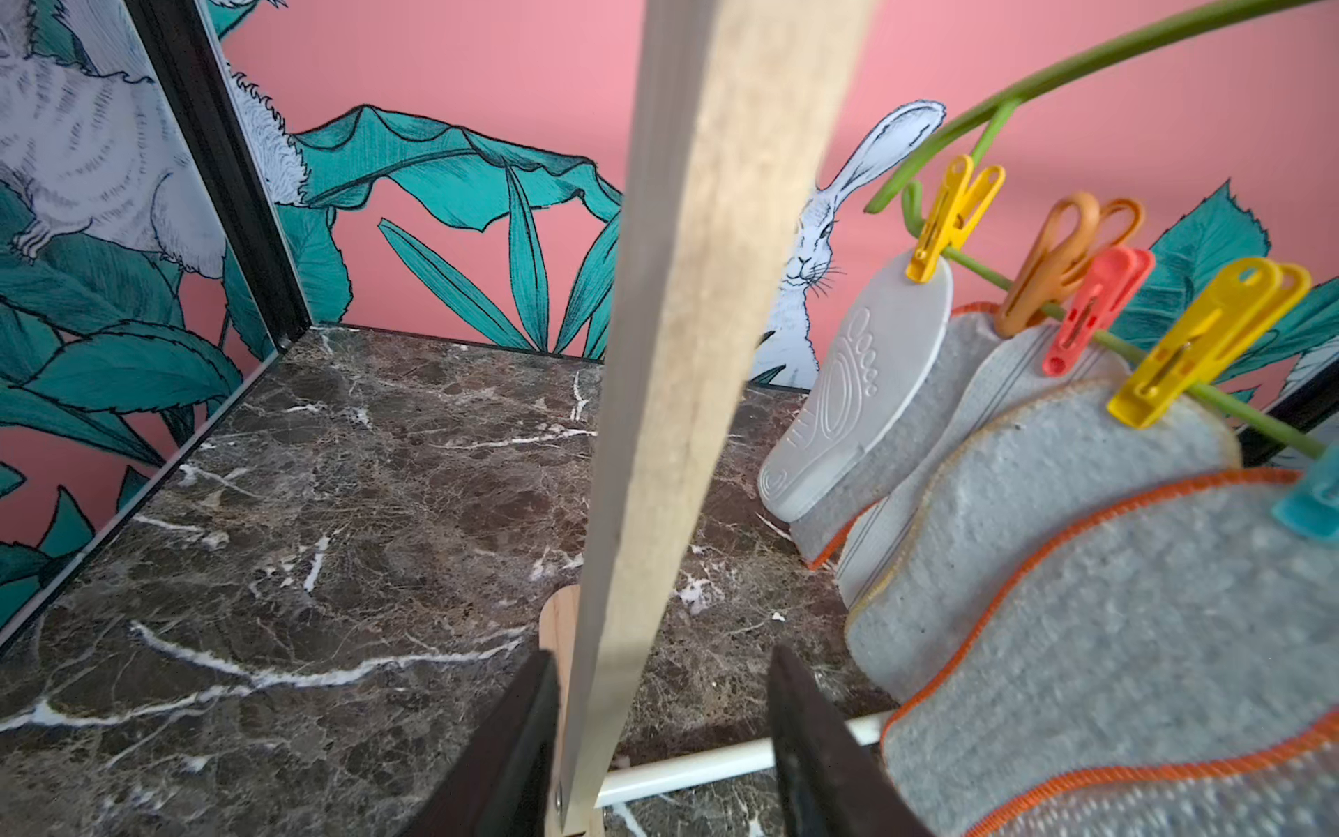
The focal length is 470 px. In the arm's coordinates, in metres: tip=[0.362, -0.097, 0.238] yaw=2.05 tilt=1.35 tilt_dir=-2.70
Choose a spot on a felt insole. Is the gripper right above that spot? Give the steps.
Felt insole: pixel (1146, 658)
Spot straight below the gripper: (658, 671)
Offset right in the picture ~ 0.179 m
Offset up in the picture ~ 0.032 m
Picture right, in the arm's axes = (cos(yaw), sin(yaw)) = (cos(2.05), sin(2.05)) = (-0.461, 0.887)
Picture up, in the arm's axes = (-sin(yaw), cos(yaw)) = (-0.887, -0.461)
Move = offset right * picture right + offset up * picture up = 0.179 * (-0.461, 0.887) + 0.032 * (-0.887, -0.461) = (-0.111, 0.144) m
Target = tip + move = (0.362, -0.097) + (-0.111, 0.144) = (0.251, 0.047) m
Length of the move = sqrt((-0.111)**2 + 0.144**2) = 0.182 m
Lined up (within 0.02 m)? 0.182 >= 0.02, so no
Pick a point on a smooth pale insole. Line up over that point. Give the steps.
Smooth pale insole: pixel (886, 344)
Spot straight below the gripper: (658, 671)
Offset right in the picture ~ 0.119 m
Offset up in the picture ~ 0.160 m
Picture right, in the arm's axes = (cos(yaw), sin(yaw)) = (cos(2.05), sin(2.05)) = (-0.461, 0.887)
Picture up, in the arm's axes = (-sin(yaw), cos(yaw)) = (-0.887, -0.461)
Move = offset right * picture right + offset up * picture up = 0.119 * (-0.461, 0.887) + 0.160 * (-0.887, -0.461) = (-0.197, 0.032) m
Target = tip + move = (0.362, -0.097) + (-0.197, 0.032) = (0.165, -0.065) m
Length of the move = sqrt((-0.197)**2 + 0.032**2) = 0.200 m
Lined up before the move (within 0.02 m)? 0.200 >= 0.02, so no
